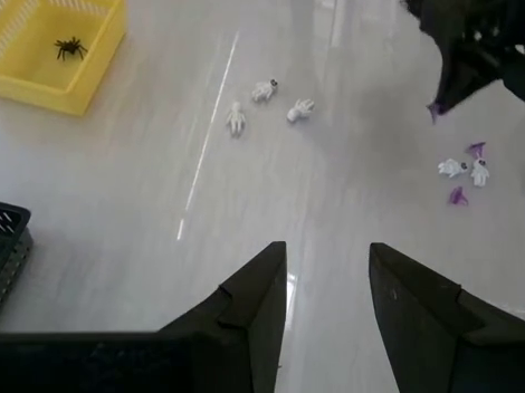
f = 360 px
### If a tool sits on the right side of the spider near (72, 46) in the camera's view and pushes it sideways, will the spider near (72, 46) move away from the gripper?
yes

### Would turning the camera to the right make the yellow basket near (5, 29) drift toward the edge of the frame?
yes

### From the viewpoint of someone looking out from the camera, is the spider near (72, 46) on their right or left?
left

